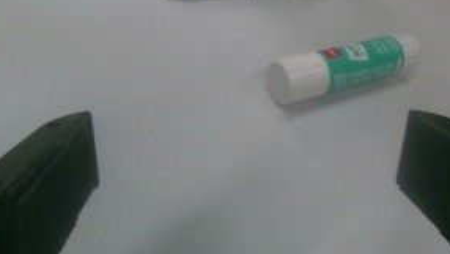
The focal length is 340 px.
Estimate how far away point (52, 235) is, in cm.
6.9
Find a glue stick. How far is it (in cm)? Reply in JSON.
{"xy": [312, 74], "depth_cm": 18.4}
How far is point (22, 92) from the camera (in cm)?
18.5
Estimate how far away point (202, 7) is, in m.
0.25
